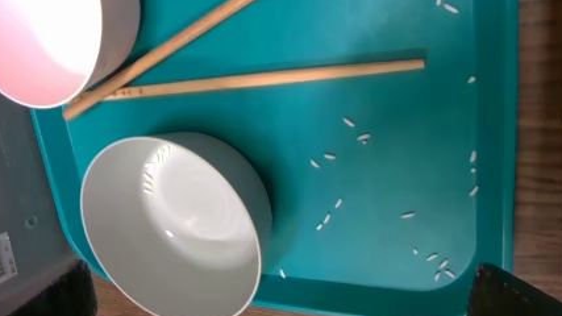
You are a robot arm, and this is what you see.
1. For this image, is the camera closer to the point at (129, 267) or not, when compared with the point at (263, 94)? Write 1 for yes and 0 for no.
0
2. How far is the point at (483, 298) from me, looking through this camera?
3.6 in
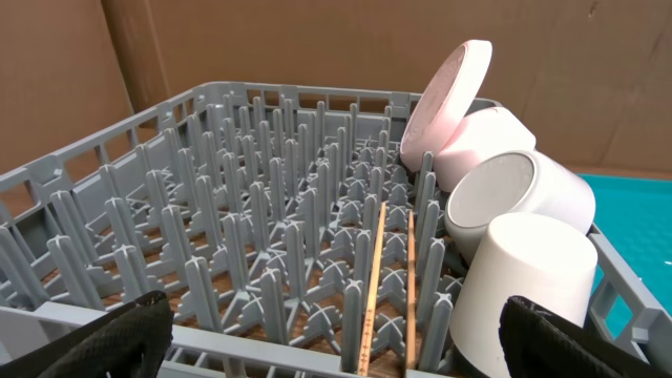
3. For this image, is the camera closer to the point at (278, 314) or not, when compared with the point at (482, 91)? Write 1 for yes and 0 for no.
1
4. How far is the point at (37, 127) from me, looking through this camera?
20.5 in
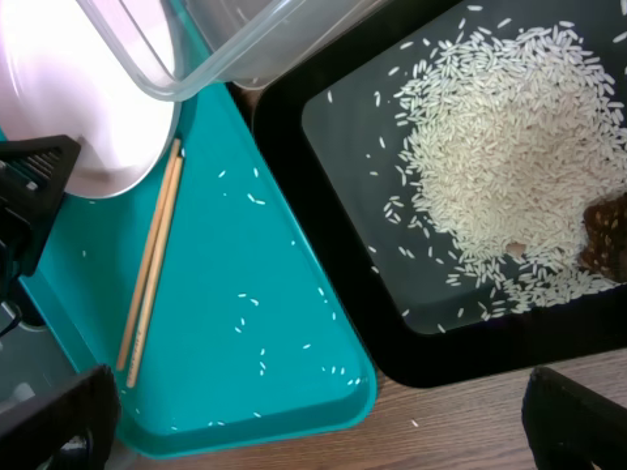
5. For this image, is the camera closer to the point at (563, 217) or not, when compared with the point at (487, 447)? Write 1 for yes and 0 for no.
1
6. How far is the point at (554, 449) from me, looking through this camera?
3.3 in
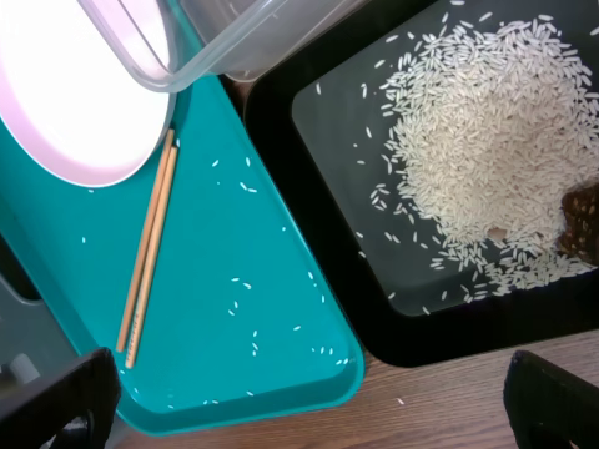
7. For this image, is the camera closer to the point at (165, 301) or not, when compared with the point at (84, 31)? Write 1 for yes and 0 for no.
0
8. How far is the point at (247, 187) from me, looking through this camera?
11.2 in
